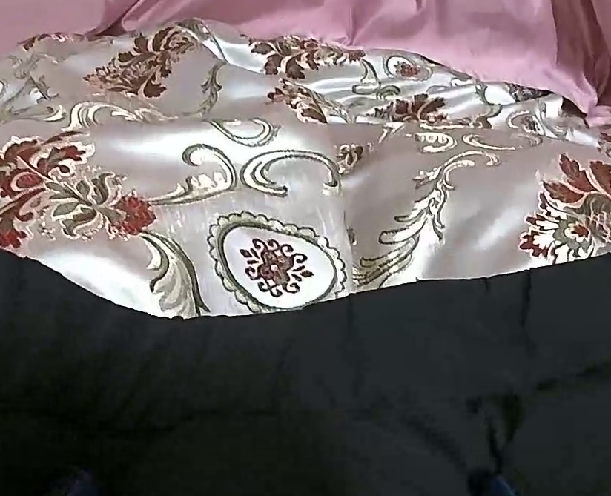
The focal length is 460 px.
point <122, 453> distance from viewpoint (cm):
10.6
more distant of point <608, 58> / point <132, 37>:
point <608, 58>
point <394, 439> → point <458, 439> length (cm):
1.9
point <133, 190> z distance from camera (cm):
25.6
